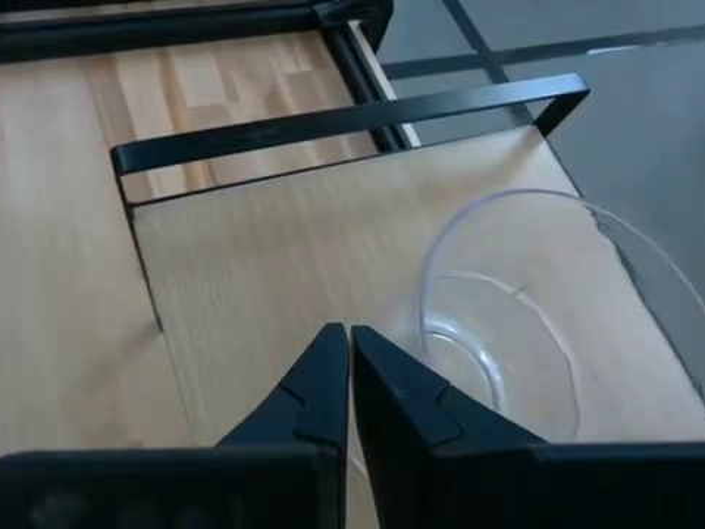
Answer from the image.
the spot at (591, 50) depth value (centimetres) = 198.5
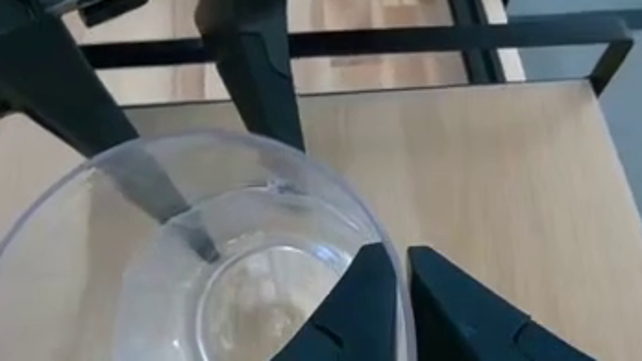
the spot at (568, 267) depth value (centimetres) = 20.0
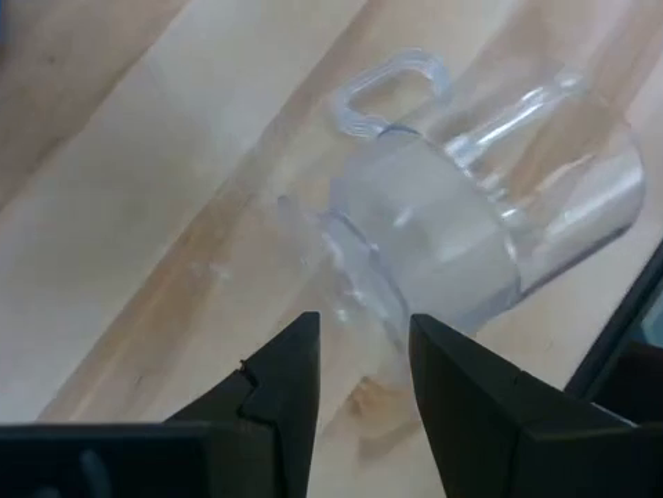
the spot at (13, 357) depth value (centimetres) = 13.7
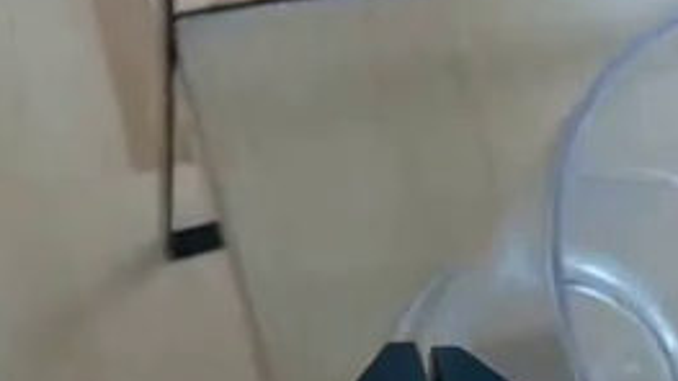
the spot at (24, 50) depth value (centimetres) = 33.1
